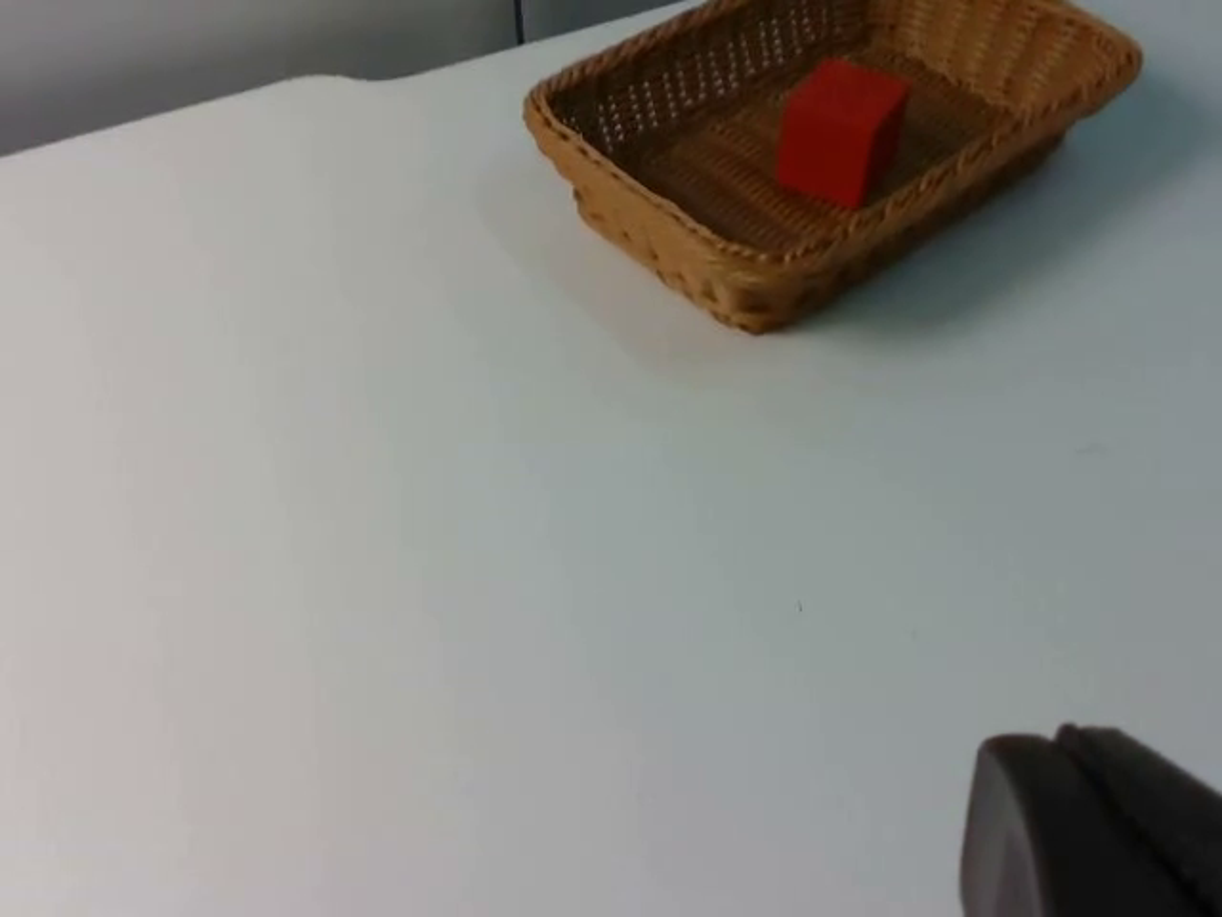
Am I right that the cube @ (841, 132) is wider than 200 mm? no
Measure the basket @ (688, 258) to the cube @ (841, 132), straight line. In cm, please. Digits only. 11.7
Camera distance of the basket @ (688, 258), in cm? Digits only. 54.4
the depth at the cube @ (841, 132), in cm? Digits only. 59.2
